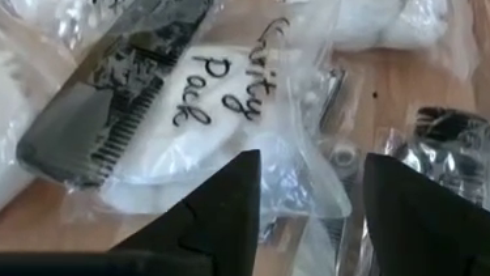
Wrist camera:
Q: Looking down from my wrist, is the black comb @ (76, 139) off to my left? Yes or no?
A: yes
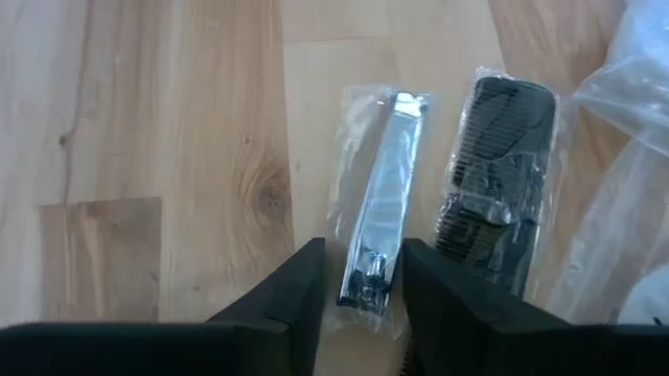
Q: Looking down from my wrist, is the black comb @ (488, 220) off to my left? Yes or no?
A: no
